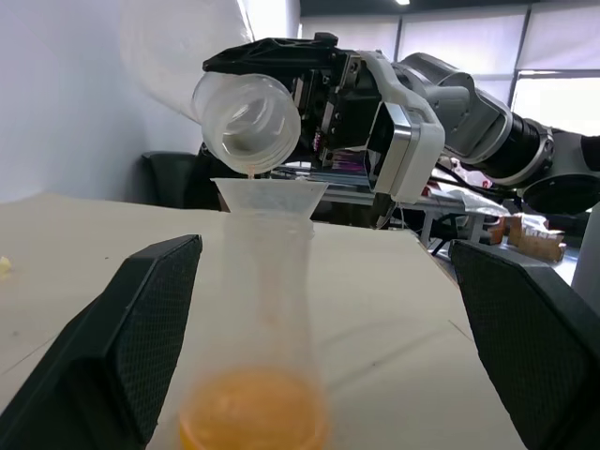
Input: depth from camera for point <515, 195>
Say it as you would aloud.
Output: thirty-six centimetres
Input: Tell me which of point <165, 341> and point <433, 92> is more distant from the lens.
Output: point <433, 92>
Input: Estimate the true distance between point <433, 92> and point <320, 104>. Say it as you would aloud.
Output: nine centimetres
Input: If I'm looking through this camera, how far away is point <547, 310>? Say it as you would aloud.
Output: six centimetres
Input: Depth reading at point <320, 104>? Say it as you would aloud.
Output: twenty-three centimetres
